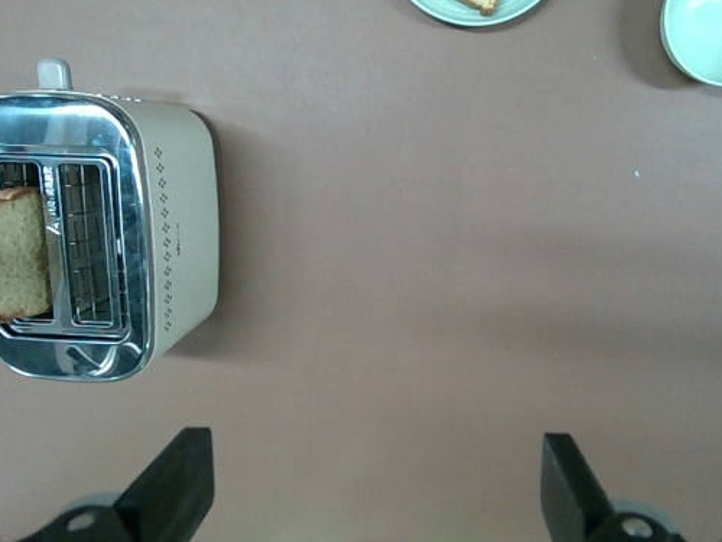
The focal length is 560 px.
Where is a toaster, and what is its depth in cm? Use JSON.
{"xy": [122, 166], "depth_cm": 45.5}
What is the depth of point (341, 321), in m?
0.66
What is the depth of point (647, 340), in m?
0.66
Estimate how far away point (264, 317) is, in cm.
66.4
